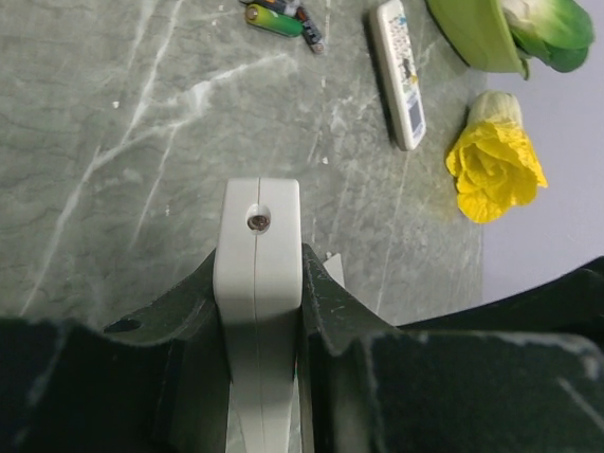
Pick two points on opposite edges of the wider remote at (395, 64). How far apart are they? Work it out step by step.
Physical size ~ 13.0 cm
Endpoints: (383, 3), (412, 150)
Size in pixels = sqrt((412 - 383)**2 + (150 - 3)**2) = 150 px
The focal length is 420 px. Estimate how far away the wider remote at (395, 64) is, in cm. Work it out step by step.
Depth = focal length * physical size / size in pixels = 420 * 13.0 / 150 = 36.4 cm
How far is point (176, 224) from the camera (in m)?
0.191
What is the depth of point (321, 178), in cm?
29.5
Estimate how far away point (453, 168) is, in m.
0.574
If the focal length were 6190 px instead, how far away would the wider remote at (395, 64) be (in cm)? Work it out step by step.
Depth = focal length * physical size / size in pixels = 6190 * 13.0 / 150 = 536.5 cm
